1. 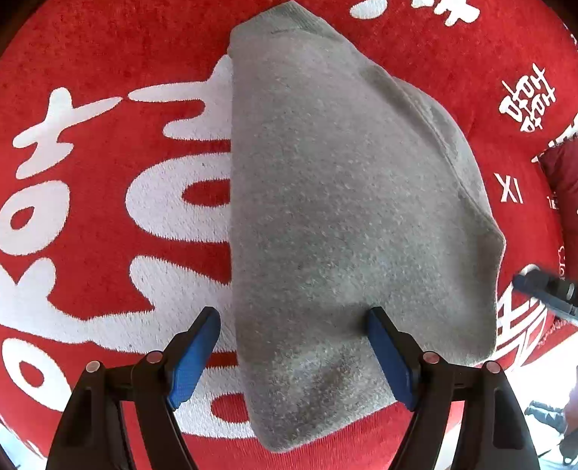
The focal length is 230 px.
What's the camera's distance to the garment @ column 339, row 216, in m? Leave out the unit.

0.104

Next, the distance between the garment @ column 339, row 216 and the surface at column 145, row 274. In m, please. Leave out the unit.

0.112

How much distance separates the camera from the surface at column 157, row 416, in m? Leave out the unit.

0.042

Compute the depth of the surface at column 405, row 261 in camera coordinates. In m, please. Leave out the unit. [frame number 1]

0.114

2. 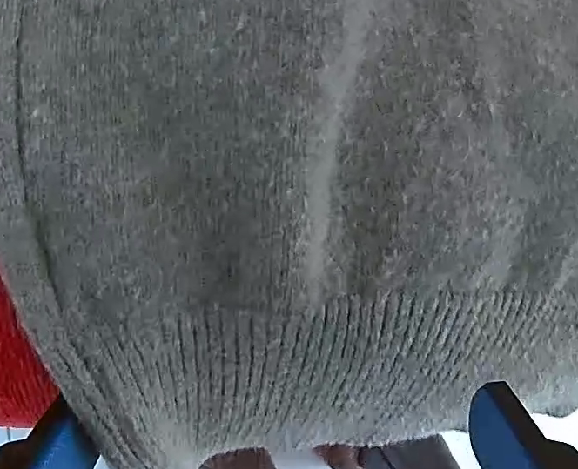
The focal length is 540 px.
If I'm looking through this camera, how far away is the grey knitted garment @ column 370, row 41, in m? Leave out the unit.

0.093

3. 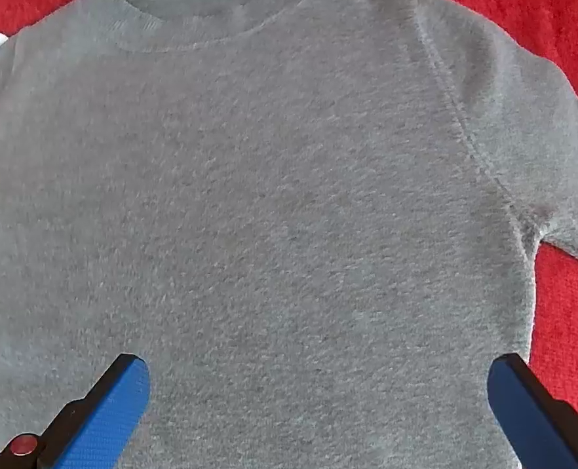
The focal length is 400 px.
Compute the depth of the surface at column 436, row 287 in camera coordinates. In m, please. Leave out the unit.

0.194

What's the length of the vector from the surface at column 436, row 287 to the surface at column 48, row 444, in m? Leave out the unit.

0.181

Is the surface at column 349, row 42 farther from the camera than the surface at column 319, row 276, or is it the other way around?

surface at column 349, row 42

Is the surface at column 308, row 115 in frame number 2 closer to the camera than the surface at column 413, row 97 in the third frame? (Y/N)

Y

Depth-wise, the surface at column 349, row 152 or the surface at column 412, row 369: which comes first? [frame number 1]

surface at column 412, row 369

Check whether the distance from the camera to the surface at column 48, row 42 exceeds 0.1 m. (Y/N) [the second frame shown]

N

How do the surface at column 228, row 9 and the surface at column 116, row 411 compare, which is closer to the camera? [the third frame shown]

surface at column 116, row 411

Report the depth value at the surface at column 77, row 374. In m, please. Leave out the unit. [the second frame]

0.094

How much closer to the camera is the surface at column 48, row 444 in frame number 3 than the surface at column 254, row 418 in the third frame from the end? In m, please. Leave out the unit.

0.020

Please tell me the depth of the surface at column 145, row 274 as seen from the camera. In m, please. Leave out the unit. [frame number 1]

0.118

